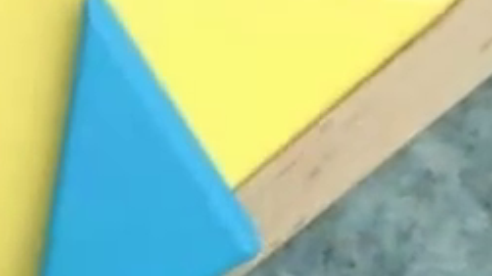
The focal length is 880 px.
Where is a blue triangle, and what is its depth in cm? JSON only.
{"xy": [147, 224], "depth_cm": 10.3}
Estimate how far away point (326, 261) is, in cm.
12.2
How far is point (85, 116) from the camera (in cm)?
9.9
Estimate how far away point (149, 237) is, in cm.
10.4
